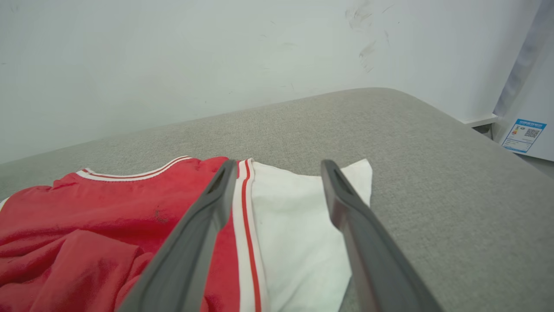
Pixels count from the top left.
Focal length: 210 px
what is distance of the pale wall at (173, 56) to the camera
Looks like 47.9cm.
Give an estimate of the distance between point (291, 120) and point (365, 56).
Looks like 37.4cm.
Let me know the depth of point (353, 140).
The camera is 26.6cm from point (353, 140).
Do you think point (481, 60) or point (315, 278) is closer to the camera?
It looks like point (315, 278) is nearer.
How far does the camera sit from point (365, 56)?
Roughly 55.6cm from the viewpoint.
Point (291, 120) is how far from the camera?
The camera is 32.7cm from point (291, 120).
